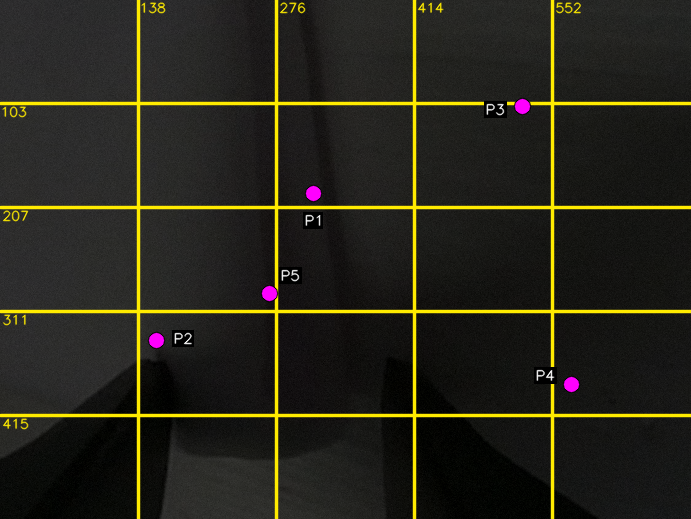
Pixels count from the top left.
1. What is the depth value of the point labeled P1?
Around 137mm.
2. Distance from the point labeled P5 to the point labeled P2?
Around 31mm.
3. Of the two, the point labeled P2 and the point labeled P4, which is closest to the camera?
The point labeled P4.
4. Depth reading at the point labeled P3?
Around 116mm.
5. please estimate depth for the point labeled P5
Around 151mm.
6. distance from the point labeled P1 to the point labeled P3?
Around 34mm.
